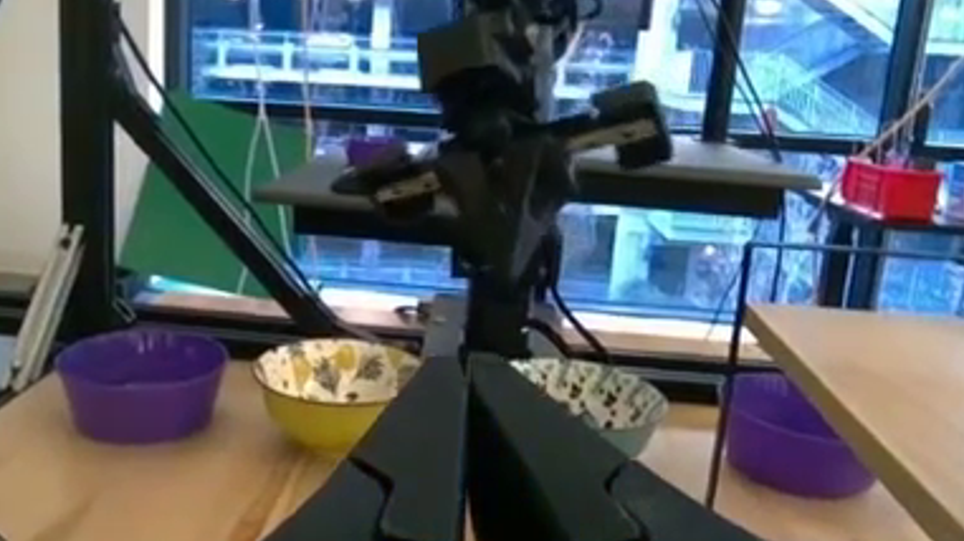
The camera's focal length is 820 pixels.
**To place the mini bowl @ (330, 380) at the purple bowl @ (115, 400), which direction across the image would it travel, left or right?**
left

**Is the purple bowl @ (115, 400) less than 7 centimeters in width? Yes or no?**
no

